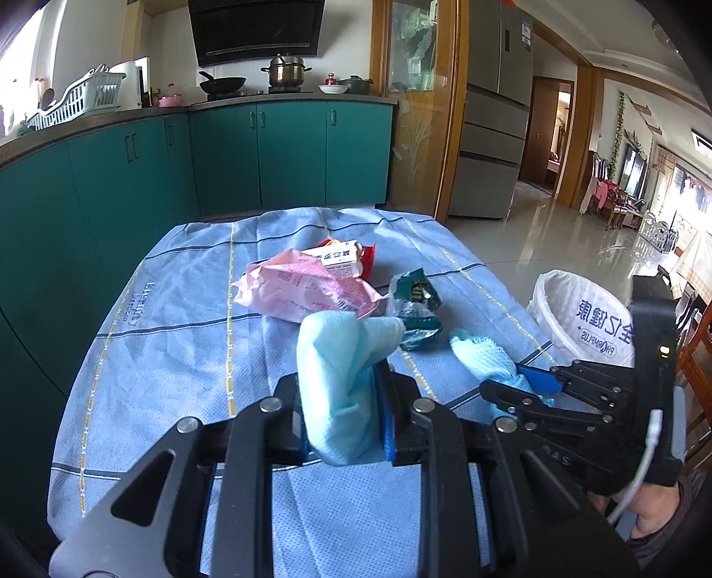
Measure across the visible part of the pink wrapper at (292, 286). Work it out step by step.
Actual size ≈ 11.6 cm
Endpoints: (245, 271), (371, 312)
Size in pixels = √((371 - 245)² + (312 - 271)²) = 133 px
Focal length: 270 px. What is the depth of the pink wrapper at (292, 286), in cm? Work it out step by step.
Distance from the camera = focal length × actual size / size in pixels = 270 × 11.6 / 133 = 23.5 cm
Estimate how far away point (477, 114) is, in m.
1.411
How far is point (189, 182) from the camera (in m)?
1.360
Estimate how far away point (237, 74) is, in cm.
146.8
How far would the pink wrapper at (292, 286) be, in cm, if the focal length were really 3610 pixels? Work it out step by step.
Distance from the camera = focal length × actual size / size in pixels = 3610 × 11.6 / 133 = 314.9 cm
